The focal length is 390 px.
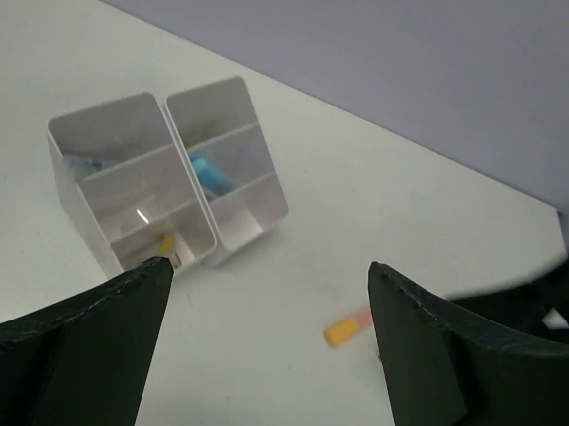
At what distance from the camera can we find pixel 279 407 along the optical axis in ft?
1.38

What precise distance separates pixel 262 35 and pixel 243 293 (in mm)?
351

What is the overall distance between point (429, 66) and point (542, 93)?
0.583 ft

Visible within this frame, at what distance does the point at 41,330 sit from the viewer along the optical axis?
7.7 centimetres

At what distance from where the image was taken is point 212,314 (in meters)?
0.43

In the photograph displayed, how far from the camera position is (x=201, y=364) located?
0.40 meters

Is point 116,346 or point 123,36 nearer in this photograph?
point 116,346

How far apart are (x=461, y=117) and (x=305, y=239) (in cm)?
34.4

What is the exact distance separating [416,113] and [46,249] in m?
0.56

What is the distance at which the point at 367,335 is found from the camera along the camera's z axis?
50.6 cm

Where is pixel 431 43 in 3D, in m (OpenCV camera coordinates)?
(0.196, -0.226, 0.525)

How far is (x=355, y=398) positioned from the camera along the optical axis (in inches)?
18.28

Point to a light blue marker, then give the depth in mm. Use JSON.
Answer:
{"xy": [209, 172], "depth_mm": 390}

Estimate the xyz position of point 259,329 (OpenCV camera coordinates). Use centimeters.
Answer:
(-2.9, 13.5, 44.6)

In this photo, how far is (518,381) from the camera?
0.05 metres

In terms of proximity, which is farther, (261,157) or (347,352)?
(347,352)

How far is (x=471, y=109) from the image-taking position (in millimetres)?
622

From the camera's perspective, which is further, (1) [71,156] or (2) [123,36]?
(2) [123,36]
